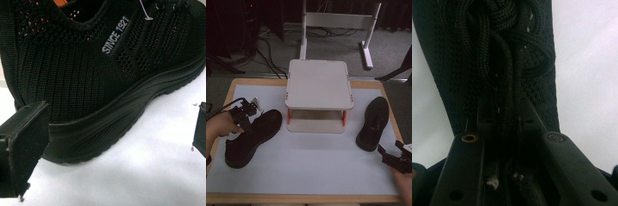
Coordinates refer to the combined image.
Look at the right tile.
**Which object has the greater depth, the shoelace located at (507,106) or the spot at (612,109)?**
spot at (612,109)

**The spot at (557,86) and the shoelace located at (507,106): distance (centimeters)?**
10.6

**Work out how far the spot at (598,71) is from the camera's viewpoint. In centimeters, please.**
18.3

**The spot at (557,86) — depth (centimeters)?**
17.9

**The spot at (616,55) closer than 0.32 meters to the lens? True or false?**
True.

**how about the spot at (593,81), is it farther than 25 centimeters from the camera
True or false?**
False.

